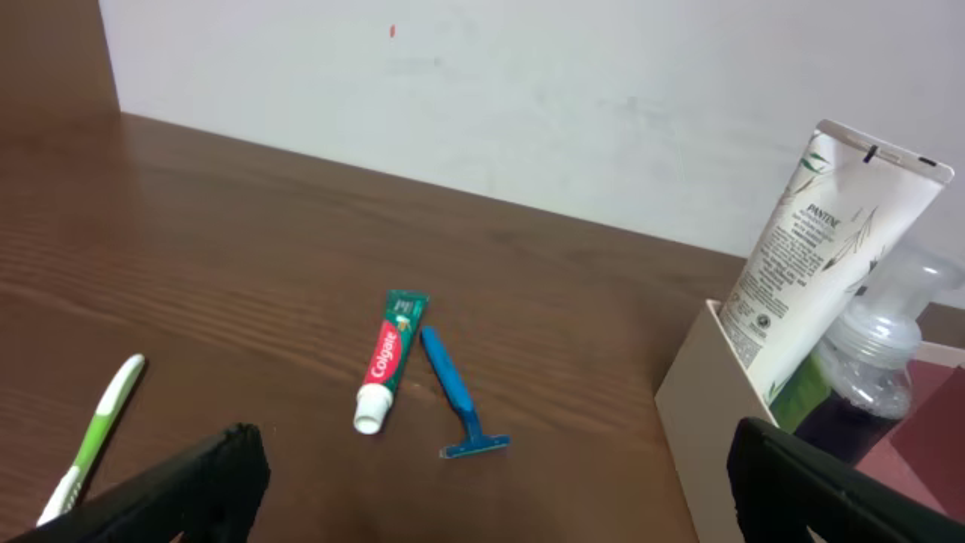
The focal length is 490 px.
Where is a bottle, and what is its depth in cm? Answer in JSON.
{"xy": [842, 401], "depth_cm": 25.5}
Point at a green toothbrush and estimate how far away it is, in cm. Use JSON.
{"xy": [118, 389], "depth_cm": 27.4}
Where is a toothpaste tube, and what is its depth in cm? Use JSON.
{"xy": [407, 302], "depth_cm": 38.8}
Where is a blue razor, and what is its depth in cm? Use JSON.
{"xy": [480, 442], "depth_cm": 29.3}
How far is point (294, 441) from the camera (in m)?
0.279
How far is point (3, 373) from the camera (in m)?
0.280
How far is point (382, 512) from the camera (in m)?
0.253
